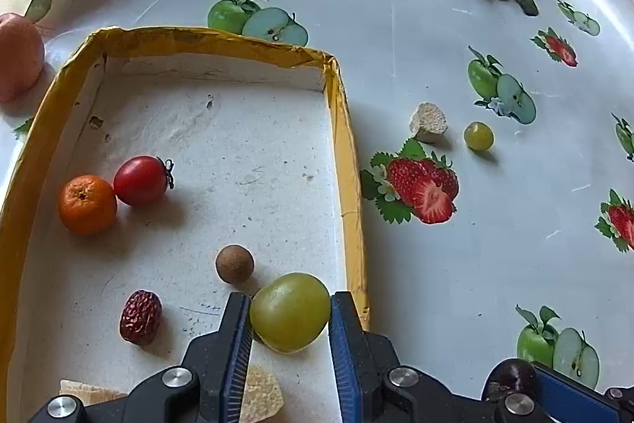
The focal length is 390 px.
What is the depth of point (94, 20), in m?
0.298
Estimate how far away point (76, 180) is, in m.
0.199
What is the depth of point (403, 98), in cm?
31.4
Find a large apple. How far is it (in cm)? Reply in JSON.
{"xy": [6, 48], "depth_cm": 21.9}
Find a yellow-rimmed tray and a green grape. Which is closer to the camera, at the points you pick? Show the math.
Yellow-rimmed tray: at (250, 119), depth: about 27.3 cm
Green grape: at (288, 312), depth: about 11.1 cm
Compare the depths: 11.1 < 27.3
Closer to the camera: green grape
